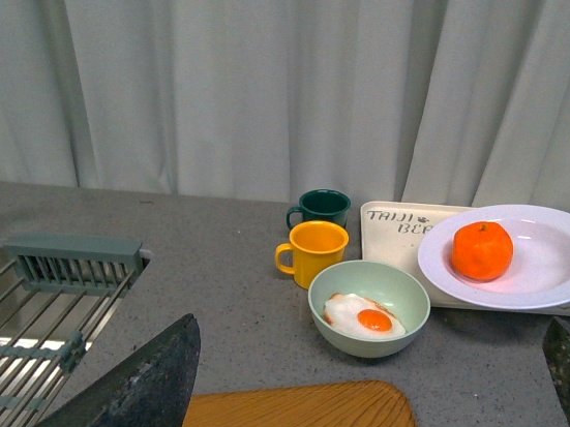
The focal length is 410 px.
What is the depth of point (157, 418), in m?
0.08
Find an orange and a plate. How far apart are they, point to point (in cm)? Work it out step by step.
Orange: at (482, 250), depth ≈ 46.2 cm
Plate: at (548, 269), depth ≈ 46.5 cm
Difference in the image plane ≈ 8.0 cm
Depth difference = 46.5 - 46.2 = 0.3 cm
Total distance = sqrt(difference in the image plane^2 + depth difference^2) = sqrt(8.0^2 + 0.3^2) = 8.0 cm
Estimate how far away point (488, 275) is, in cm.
46.6
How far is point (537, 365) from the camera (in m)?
0.46
